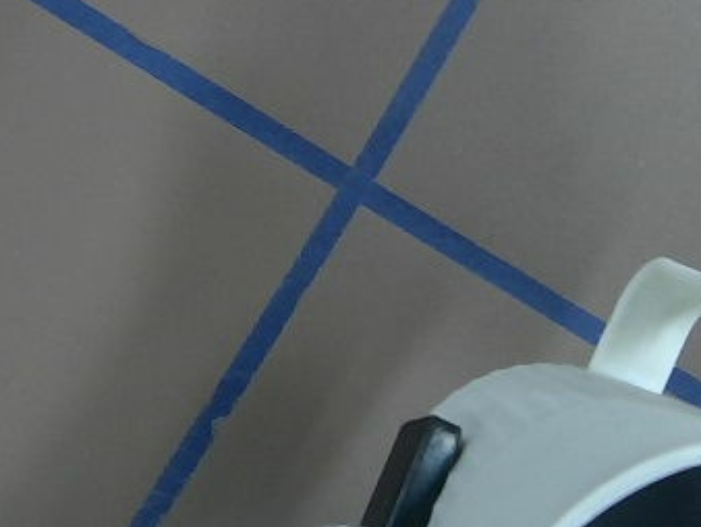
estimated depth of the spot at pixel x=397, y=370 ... 0.365 meters
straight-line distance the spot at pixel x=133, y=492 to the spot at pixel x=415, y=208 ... 0.150 meters
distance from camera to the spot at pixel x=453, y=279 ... 0.361 meters
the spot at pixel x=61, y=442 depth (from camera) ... 0.368 meters
